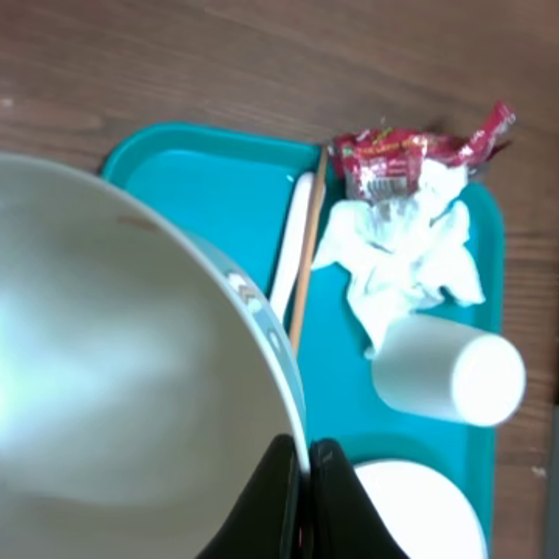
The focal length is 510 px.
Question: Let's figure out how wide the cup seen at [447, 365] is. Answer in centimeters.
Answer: 6 centimeters

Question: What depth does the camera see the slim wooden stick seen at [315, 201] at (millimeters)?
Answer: 346 millimeters

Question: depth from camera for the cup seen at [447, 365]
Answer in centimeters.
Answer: 31 centimeters

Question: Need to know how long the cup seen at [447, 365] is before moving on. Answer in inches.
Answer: 4 inches

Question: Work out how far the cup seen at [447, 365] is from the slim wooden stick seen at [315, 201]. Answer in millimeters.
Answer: 138 millimeters

